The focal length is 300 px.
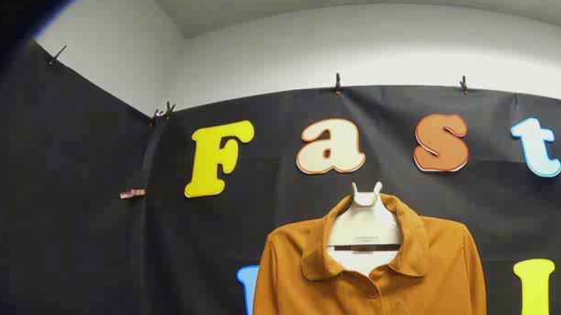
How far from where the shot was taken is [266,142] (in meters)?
1.109

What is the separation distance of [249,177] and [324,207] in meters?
0.294

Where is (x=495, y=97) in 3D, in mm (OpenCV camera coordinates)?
(839, -349, 1001)

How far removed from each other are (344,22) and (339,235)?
135.6cm

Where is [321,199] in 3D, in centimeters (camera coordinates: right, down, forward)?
(13.5, 15.8, 96.0)

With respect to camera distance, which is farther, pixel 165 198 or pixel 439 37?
pixel 439 37

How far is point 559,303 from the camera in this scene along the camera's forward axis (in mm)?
572

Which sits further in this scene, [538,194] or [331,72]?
[331,72]

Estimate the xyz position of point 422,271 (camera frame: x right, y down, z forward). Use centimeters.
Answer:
(23.3, 22.0, 42.5)

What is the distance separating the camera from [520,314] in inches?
24.10

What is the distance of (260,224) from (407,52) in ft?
3.504

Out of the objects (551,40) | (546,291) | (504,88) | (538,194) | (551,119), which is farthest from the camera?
(551,40)

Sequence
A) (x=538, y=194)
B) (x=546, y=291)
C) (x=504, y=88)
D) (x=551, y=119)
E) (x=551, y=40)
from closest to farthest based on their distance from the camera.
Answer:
(x=546, y=291) < (x=538, y=194) < (x=551, y=119) < (x=504, y=88) < (x=551, y=40)

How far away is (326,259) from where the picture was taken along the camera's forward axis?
1.536ft

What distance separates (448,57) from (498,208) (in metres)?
0.857

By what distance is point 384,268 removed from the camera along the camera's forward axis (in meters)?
0.446

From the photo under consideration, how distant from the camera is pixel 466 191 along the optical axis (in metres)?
0.865

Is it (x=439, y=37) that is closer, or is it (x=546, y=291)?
(x=546, y=291)

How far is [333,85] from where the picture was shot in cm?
122.6

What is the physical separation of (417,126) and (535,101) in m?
0.600

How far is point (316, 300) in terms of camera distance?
0.459 m

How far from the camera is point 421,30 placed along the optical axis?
4.311 ft

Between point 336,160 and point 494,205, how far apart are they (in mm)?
583
